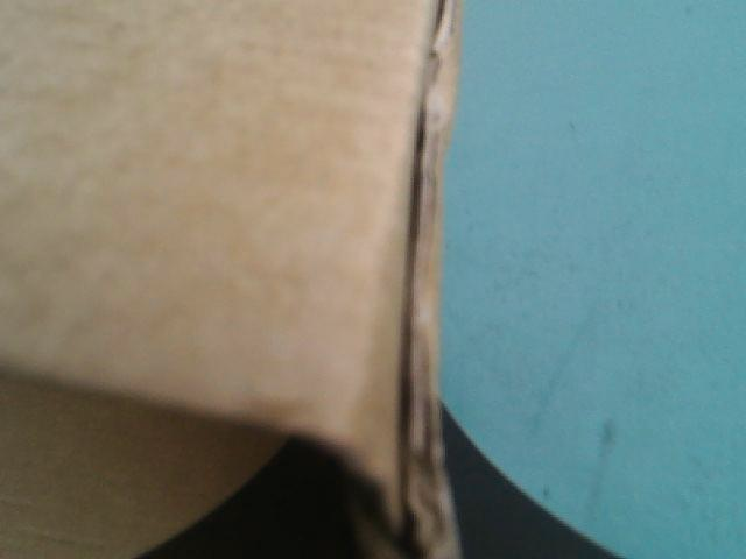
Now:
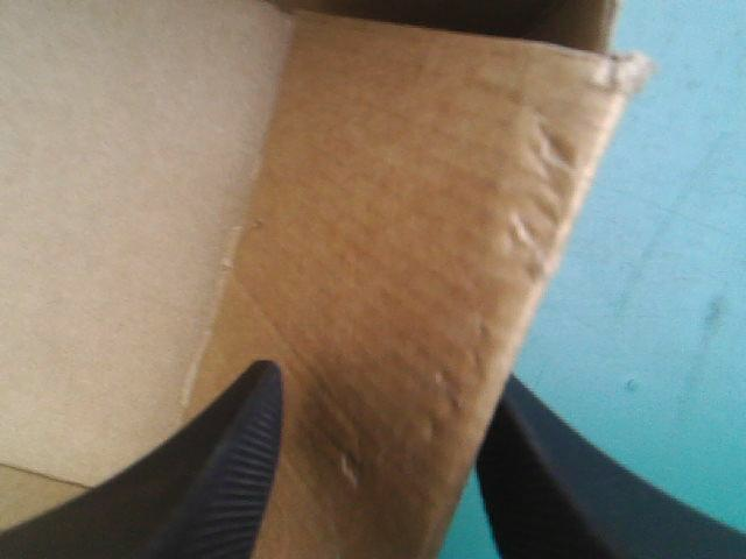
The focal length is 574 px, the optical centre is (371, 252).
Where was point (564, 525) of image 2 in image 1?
on the gripper
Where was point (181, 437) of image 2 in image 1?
on the gripper
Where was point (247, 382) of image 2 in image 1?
on the gripper
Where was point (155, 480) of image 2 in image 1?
on the gripper
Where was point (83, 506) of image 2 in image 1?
on the gripper
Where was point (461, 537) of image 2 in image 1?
out of view
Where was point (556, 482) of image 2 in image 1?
on the gripper
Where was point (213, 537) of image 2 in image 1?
on the gripper
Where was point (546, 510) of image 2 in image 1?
on the gripper
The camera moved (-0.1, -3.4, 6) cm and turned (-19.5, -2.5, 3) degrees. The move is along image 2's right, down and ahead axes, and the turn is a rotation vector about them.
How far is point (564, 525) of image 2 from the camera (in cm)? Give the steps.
Same point in image 1: it moves with the camera, so can't triangulate
Depth ~ 7.3 cm
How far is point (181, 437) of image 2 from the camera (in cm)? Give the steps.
Same point in image 1: it moves with the camera, so can't triangulate
Depth ~ 8.7 cm
